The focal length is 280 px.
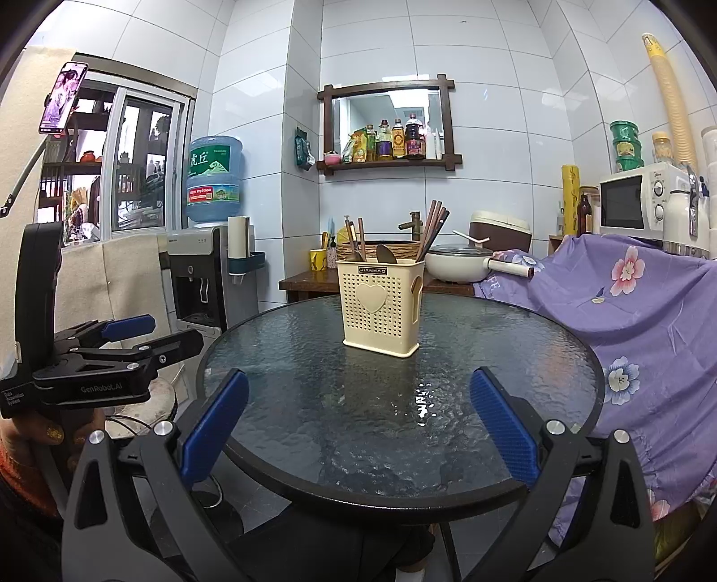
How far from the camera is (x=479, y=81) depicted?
110.1 centimetres

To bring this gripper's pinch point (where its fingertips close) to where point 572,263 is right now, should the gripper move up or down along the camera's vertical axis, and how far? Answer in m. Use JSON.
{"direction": "up", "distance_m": 0.144}

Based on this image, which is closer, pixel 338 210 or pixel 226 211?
pixel 226 211

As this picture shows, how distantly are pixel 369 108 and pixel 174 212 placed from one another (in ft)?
3.90

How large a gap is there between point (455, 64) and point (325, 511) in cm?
184.1

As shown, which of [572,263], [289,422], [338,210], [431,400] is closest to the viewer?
[289,422]

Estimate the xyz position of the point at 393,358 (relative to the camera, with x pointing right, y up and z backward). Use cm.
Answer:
(5.9, -11.5, -45.1)

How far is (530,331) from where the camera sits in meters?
0.52

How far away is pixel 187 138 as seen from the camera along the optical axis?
106.9 centimetres

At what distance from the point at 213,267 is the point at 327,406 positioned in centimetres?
88.5

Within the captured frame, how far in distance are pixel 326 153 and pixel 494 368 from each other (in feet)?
4.63

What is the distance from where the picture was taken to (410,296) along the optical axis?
1.404ft

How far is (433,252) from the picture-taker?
3.333 feet

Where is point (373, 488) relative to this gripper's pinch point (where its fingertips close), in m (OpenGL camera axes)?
(0.012, -0.137, -0.067)

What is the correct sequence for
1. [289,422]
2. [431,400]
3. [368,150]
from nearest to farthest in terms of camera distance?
1. [289,422]
2. [431,400]
3. [368,150]

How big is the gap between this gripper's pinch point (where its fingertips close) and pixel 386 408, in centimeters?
22.1

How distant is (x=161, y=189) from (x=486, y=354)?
146.5cm

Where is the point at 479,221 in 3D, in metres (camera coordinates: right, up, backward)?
(0.535, 0.303, -1.113)

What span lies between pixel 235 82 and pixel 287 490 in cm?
169.5

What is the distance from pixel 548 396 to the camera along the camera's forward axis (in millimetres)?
291

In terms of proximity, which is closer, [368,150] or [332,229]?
[368,150]

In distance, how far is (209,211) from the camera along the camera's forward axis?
1030mm

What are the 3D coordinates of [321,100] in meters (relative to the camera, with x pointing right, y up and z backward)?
(-0.220, 1.128, -1.355)

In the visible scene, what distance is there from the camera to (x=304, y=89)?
1193 millimetres

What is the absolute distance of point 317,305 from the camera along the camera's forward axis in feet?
2.58

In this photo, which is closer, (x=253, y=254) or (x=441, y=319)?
(x=441, y=319)

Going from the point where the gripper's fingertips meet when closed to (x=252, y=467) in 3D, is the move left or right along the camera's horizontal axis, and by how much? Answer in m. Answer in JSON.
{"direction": "left", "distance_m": 0.100}
